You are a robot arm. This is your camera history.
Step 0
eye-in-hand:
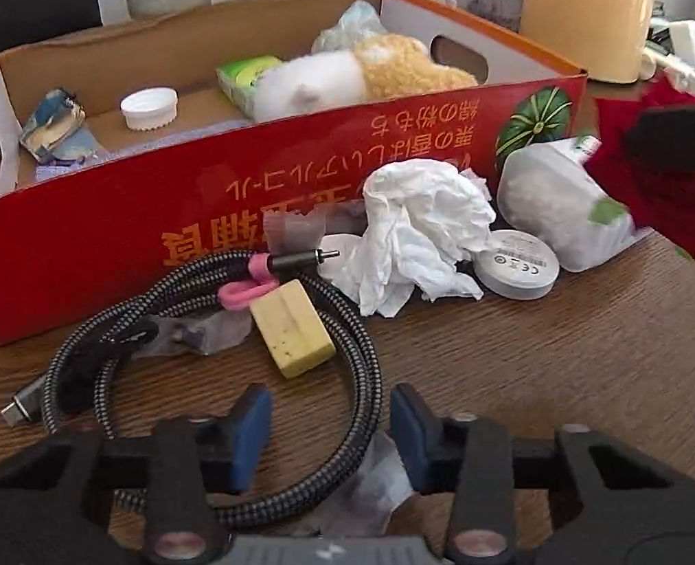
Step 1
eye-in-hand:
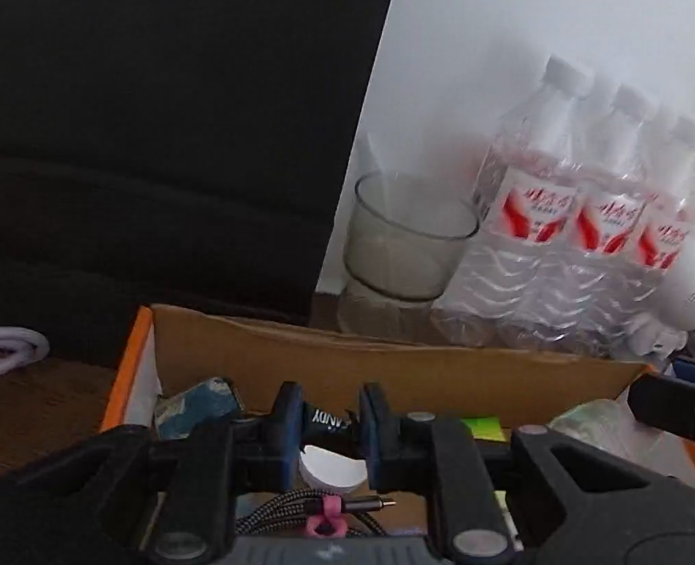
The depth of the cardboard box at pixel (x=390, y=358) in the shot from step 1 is 281 mm.
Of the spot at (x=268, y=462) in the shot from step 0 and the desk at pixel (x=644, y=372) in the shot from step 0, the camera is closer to the spot at (x=268, y=462) in the shot from step 0.
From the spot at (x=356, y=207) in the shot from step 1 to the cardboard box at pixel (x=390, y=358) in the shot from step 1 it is 101 mm.
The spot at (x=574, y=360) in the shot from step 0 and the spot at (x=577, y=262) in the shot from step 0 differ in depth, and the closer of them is the spot at (x=574, y=360) in the shot from step 0.
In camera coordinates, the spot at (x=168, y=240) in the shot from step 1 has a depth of 254 mm.
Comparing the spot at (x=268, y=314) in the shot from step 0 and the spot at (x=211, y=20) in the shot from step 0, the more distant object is the spot at (x=211, y=20) in the shot from step 0.
